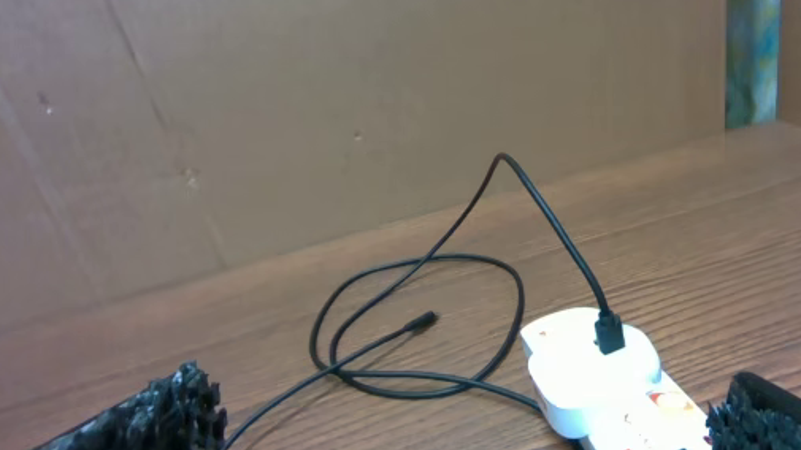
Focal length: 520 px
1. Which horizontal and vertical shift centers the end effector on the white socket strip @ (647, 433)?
Right by 3.4 inches, down by 5.6 inches
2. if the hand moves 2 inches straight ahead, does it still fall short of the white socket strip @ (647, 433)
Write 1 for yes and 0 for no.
1
